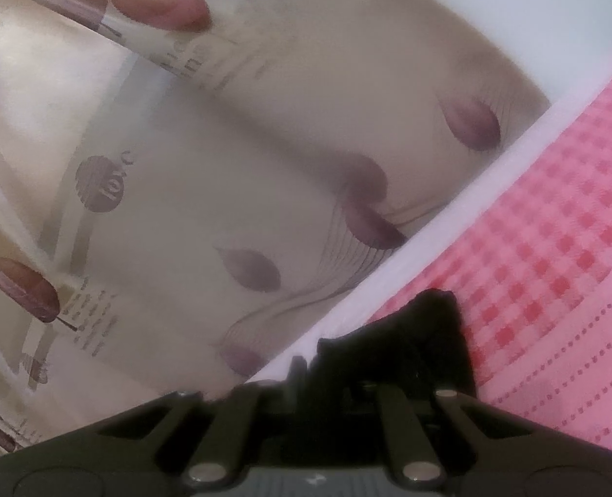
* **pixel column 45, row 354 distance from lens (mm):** 528
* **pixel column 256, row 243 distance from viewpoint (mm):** 433
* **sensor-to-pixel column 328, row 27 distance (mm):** 309
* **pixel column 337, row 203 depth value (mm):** 407
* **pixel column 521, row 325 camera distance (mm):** 202
